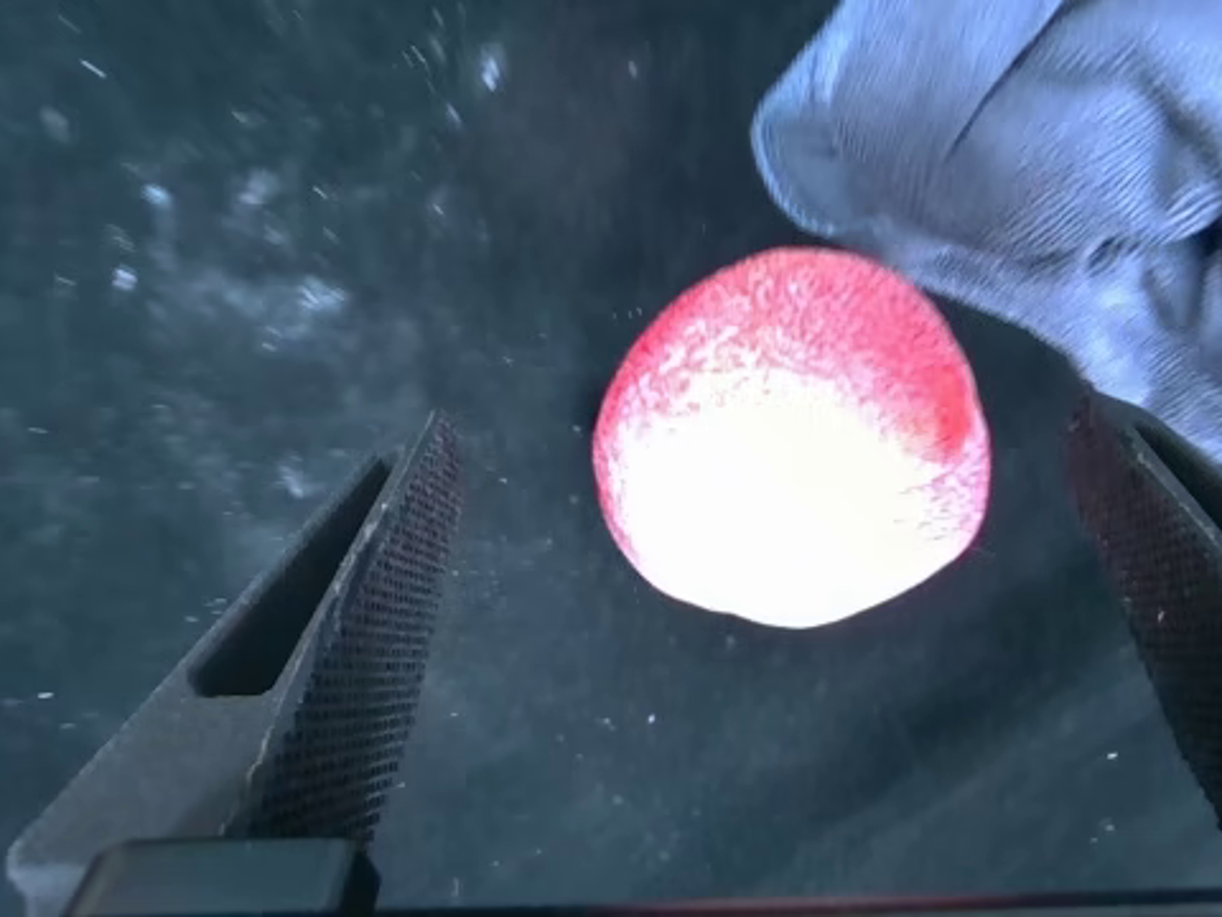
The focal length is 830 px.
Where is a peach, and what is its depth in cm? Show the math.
Position in the image: (793, 439)
Edges: (612, 531), (963, 356)
Size in pixels = √((963 − 612)² + (531 − 356)²) = 392 px
Physical size ≈ 6.2 cm
Depth = focal length × physical size ÷ size in pixels = 830 × 6.2 ÷ 392 = 13.1 cm
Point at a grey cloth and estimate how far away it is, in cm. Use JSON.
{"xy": [1195, 207], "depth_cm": 13.0}
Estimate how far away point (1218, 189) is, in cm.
12.5
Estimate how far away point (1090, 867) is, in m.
0.243
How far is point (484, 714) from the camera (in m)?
0.185
